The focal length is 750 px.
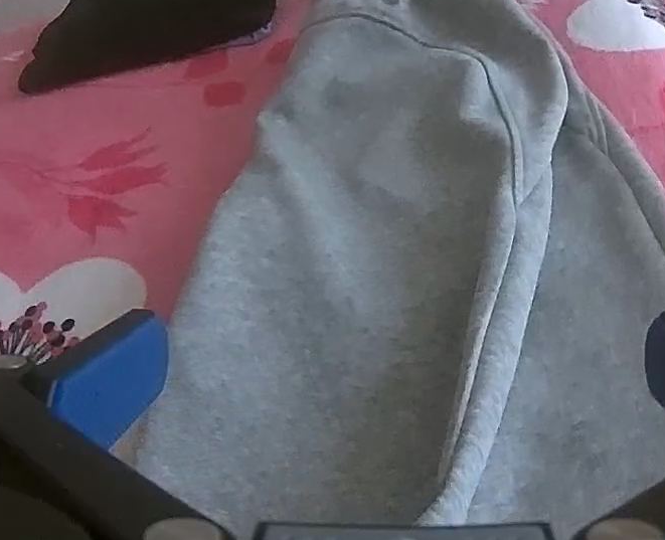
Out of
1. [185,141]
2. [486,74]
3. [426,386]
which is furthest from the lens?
[185,141]

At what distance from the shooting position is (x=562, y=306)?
348 millimetres

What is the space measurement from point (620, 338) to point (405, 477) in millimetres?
115

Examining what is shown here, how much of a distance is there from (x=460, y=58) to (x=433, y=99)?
38 mm

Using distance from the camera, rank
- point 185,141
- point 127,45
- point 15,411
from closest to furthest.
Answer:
point 15,411, point 185,141, point 127,45

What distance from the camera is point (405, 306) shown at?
14.62 inches

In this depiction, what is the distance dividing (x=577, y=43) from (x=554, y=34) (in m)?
0.024

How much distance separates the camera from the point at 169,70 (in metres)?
0.708

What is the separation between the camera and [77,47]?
30.46 inches

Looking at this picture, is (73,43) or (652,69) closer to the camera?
(652,69)

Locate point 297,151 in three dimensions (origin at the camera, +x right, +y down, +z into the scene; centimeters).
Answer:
(-2.3, -7.7, 49.0)

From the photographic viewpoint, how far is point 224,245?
43.0 centimetres

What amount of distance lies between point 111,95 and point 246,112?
0.183m

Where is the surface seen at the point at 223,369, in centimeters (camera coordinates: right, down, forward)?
(-5.4, 5.0, 37.1)

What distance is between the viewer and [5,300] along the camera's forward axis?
49.6 centimetres

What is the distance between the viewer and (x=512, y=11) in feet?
1.662

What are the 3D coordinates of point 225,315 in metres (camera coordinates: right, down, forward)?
(-0.056, 0.024, 0.395)

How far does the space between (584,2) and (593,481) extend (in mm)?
442

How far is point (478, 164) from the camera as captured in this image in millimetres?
424

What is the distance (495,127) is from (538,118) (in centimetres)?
2.7

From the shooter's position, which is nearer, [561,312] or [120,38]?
[561,312]

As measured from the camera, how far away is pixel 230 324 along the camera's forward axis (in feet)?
1.279
